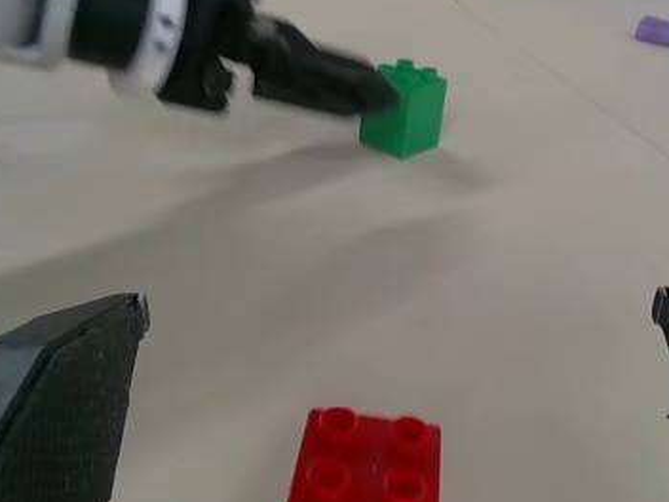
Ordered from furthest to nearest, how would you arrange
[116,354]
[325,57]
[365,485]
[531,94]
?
[531,94], [325,57], [365,485], [116,354]

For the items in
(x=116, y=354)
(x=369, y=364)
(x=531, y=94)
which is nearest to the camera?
(x=116, y=354)

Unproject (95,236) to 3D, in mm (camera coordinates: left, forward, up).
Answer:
(93, 298, 6)

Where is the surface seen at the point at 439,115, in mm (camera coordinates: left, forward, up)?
(-56, 393, 71)

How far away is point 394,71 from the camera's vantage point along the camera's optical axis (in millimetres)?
379

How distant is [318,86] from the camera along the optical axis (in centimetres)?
33.6

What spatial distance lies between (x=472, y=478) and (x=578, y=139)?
27.7cm

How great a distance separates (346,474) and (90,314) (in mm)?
85

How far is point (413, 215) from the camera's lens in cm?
33.2

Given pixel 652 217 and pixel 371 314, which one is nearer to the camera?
pixel 371 314

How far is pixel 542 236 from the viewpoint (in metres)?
0.326

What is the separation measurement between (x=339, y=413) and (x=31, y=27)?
19.8 centimetres

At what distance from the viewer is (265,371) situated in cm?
23.8

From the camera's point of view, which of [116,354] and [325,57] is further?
[325,57]

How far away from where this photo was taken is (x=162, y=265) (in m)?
0.284

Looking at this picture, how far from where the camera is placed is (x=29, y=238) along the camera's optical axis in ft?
0.963

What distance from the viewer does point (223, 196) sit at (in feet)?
1.089

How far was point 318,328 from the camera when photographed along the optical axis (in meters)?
0.258

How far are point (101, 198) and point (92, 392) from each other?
9.86 inches

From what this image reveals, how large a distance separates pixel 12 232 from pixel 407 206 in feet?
0.540

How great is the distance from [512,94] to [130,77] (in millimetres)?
267

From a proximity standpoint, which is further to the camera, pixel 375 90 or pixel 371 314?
pixel 375 90

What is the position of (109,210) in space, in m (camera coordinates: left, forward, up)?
(0.093, 0.315, 0.017)
